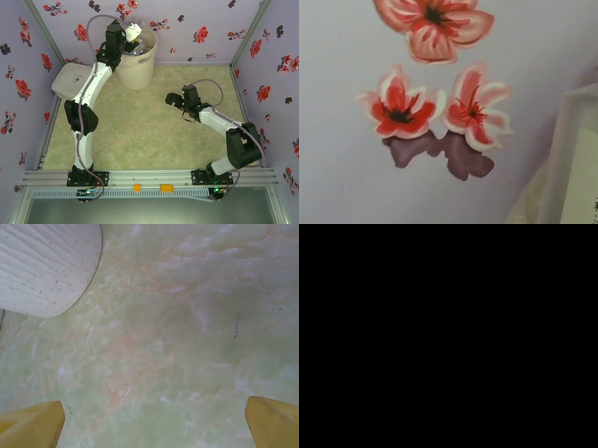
- Report the depth value at the surface at (330, 170).
- 281 millimeters
- How far does the surface at (319, 172) lie from the point of view of this shot?
- 281 millimeters
- Less than 390 millimeters between the lens and the surface at (438, 100)?
- yes
- Guess how far the surface at (341, 38) is from the lens.
- 254 millimeters
- Distance of the surface at (358, 120) from camera < 100 millimeters?
- no
- I'd like the distance from the camera to the surface at (394, 20).
- 252 millimeters
